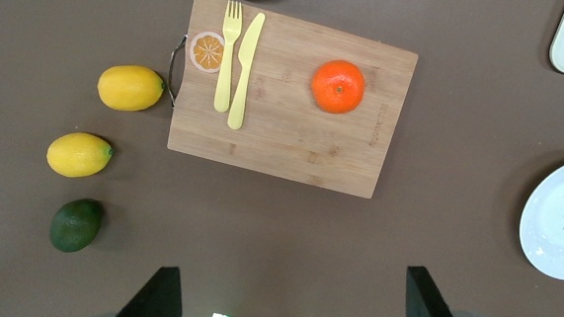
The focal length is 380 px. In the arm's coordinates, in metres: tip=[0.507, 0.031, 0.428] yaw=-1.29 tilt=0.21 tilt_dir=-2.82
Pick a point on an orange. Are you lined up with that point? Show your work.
Orange: at (339, 80)
Where the gripper would land: (309, 89)
Gap right in the image ≈ 0.042 m
Gap up in the image ≈ 0.021 m
Image right, in the arm's axes = (cos(yaw), sin(yaw)) = (cos(-1.29), sin(-1.29)) = (0.277, -0.961)
Image up, in the arm's axes = (-sin(yaw), cos(yaw)) = (0.961, 0.277)
Move = gap right × image right + gap up × image up = 0.042 × (0.277, -0.961) + 0.021 × (0.961, 0.277) = (0.032, -0.035) m
Goal = tip + move = (0.507, 0.031) + (0.032, -0.035) = (0.539, -0.004) m
Distance to move = √(0.032² + (-0.035)²) = 0.047 m
Lined up (within 0.02 m)? 0.047 ≥ 0.02, so no
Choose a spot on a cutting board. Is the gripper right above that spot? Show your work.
Cutting board: at (290, 140)
Where the gripper would land: (309, 89)
Gap right in the image ≈ -0.030 m
Gap up in the image ≈ -0.079 m
Image right, in the arm's axes = (cos(yaw), sin(yaw)) = (cos(-1.29), sin(-1.29)) = (0.277, -0.961)
Image up, in the arm's axes = (-sin(yaw), cos(yaw)) = (0.961, 0.277)
Move = gap right × image right + gap up × image up = -0.030 × (0.277, -0.961) + (-0.079) × (0.961, 0.277) = (-0.084, 0.007) m
Goal = tip + move = (0.507, 0.031) + (-0.084, 0.007) = (0.423, 0.038) m
Distance to move = √((-0.084)² + 0.007²) = 0.084 m
Lined up (within 0.02 m)? 0.084 ≥ 0.02, so no
